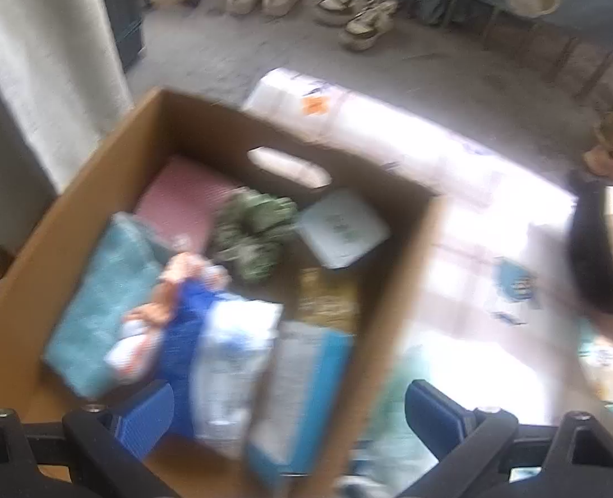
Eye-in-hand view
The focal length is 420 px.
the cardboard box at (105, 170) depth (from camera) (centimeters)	33.9
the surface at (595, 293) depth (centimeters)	37.4
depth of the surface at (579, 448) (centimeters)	7.3
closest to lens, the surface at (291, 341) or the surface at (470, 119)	surface at (291, 341)
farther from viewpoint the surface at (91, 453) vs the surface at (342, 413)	surface at (342, 413)
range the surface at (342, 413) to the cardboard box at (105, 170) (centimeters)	28.6
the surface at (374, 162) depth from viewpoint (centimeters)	35.0
